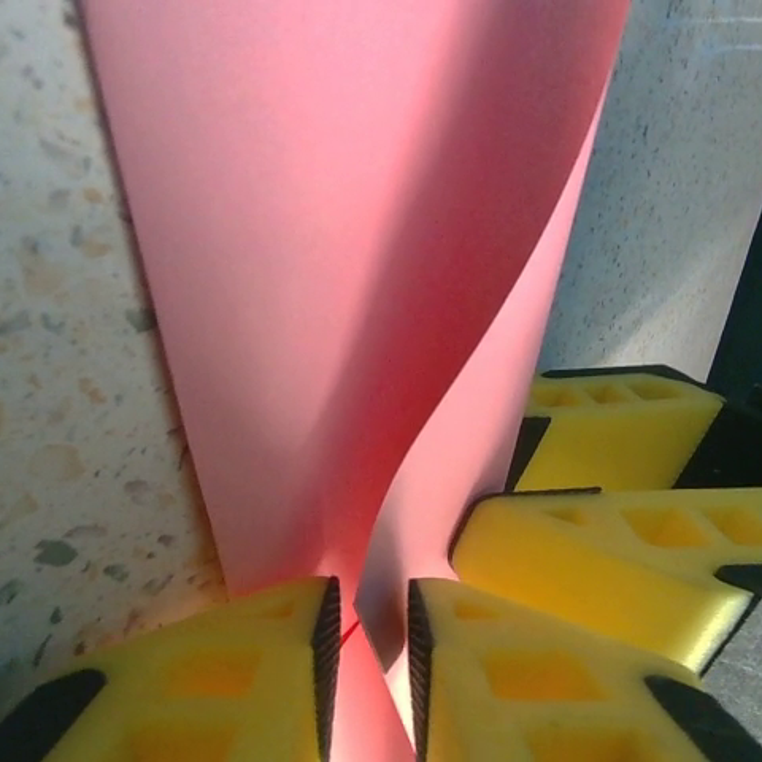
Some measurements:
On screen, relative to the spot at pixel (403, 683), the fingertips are higher.
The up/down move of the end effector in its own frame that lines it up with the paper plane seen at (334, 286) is 2 in up.
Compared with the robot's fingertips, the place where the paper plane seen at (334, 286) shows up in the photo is higher.
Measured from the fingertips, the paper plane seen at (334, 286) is 2 in away.
